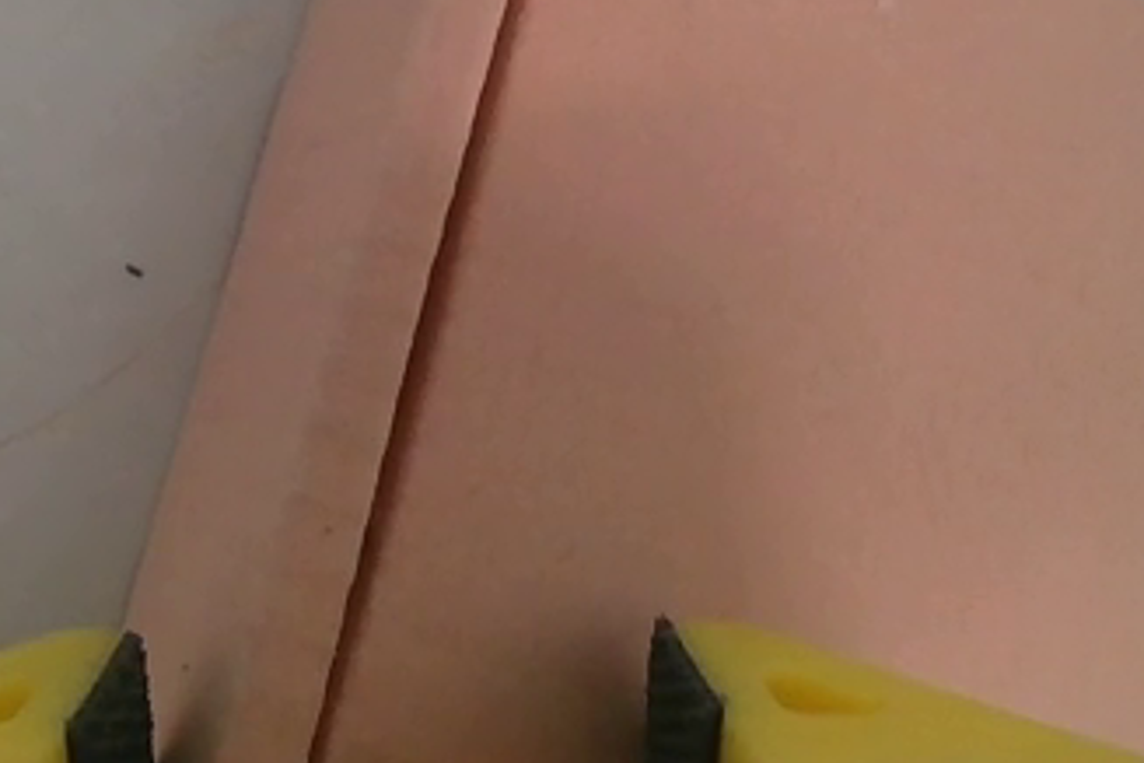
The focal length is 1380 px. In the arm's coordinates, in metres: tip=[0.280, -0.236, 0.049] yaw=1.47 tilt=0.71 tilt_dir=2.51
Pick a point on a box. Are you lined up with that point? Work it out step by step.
Box: at (746, 239)
Spot straight below the gripper: (391, 697)
Gap right in the picture ≈ 0.033 m
Gap up in the picture ≈ 0.032 m
Picture right, in the arm's axes = (cos(yaw), sin(yaw)) = (cos(1.47), sin(1.47)) = (0.101, 0.995)
Picture up, in the arm's axes = (-sin(yaw), cos(yaw)) = (-0.995, 0.101)
Move = gap right × picture right + gap up × picture up = 0.033 × (0.101, 0.995) + 0.032 × (-0.995, 0.101) = (-0.029, 0.036) m
Goal = tip + move = (0.280, -0.236) + (-0.029, 0.036) = (0.251, -0.200) m
Distance to move = √((-0.029)² + 0.036²) = 0.046 m
Lined up (within 0.02 m)? 0.046 ≥ 0.02, so no
